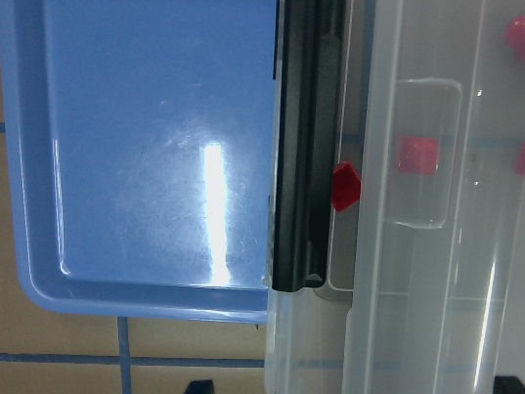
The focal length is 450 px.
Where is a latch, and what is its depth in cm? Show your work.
Pixel: (304, 134)
Endpoints: (279, 138), (337, 141)
Size in pixels = √((337 - 279)² + (141 - 138)²) = 58 px
Physical size ≈ 3.4 cm
Depth = focal length · physical size / size in pixels = 450 · 3.4 / 58 = 26.4 cm
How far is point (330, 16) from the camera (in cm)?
23.8
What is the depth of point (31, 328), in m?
0.46
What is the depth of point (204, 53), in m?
0.40
